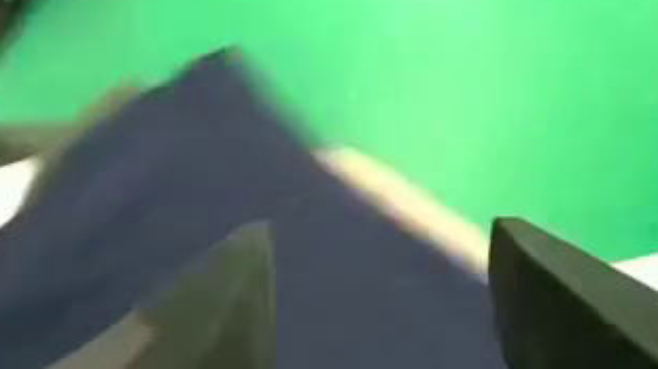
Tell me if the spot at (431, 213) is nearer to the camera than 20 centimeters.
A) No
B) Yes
A) No
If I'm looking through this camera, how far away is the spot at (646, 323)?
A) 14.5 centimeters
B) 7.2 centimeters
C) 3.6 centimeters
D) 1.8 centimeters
B) 7.2 centimeters
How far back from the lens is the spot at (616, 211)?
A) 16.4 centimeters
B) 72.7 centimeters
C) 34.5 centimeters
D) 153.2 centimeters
C) 34.5 centimeters
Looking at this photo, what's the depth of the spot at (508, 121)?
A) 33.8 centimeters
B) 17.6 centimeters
A) 33.8 centimeters
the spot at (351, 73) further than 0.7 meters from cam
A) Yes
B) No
B) No
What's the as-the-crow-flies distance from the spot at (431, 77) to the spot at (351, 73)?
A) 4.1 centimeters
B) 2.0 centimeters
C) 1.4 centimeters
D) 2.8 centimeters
A) 4.1 centimeters
